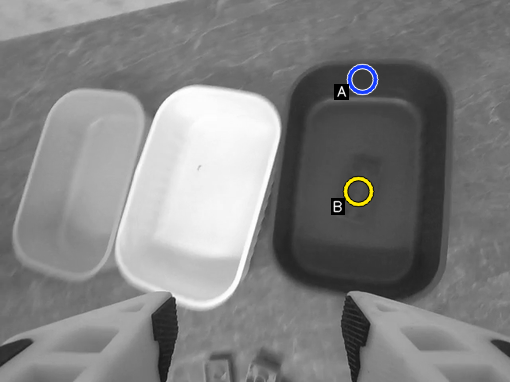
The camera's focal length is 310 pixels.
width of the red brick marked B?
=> 3.2 centimetres
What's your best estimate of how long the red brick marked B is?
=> 6.6 centimetres
